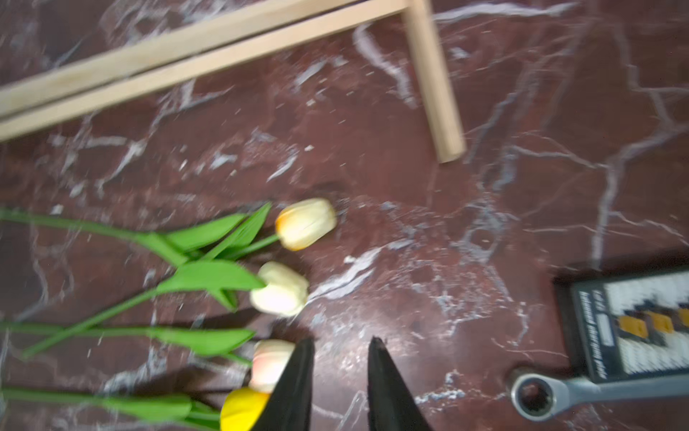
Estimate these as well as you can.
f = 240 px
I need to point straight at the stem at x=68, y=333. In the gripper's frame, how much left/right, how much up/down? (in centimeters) 26.6 cm left, then 11.7 cm down
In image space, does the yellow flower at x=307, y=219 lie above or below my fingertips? above
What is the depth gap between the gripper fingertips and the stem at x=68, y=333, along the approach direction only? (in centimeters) 9.8 cm
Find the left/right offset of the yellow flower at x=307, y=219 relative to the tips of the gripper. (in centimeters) 2.5 cm left
